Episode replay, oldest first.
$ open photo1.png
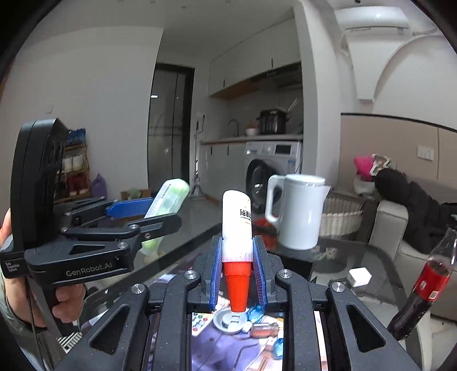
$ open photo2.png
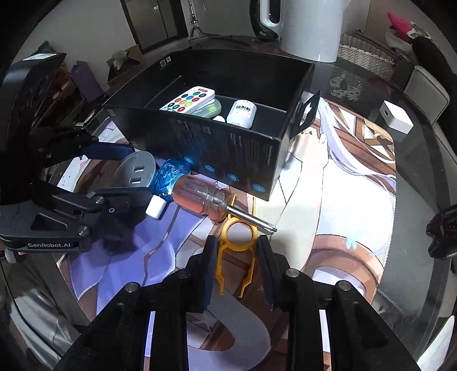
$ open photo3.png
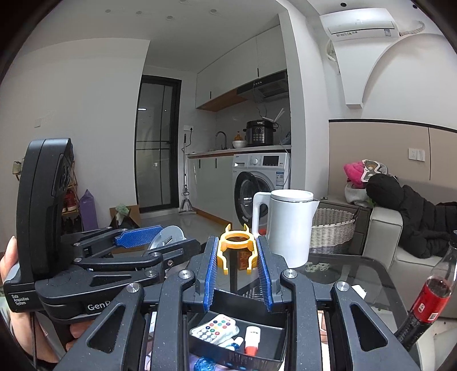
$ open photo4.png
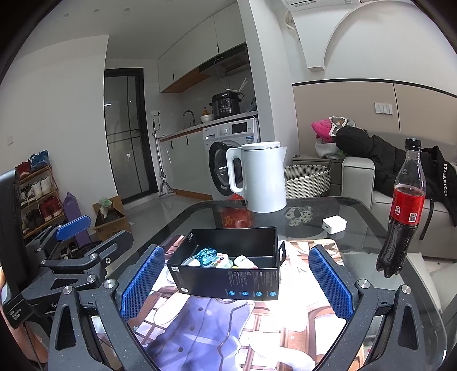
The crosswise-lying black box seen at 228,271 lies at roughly 23.1 centimeters from the camera.
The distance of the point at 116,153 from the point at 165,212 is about 116.9 centimeters.
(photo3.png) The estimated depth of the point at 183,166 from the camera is 258.2 centimeters.
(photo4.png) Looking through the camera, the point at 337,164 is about 111.6 centimeters away.
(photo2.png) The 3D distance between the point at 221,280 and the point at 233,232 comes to 3.8 centimeters.
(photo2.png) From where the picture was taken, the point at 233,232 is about 13.6 centimeters away.
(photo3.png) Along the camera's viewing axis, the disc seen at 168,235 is 17.3 centimeters out.
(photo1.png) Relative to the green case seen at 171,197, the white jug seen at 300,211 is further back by 33.9 centimeters.
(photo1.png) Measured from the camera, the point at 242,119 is 250.7 centimeters away.
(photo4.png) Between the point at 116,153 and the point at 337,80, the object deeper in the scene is the point at 116,153.
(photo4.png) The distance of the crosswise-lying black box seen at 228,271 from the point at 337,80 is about 177.8 centimeters.
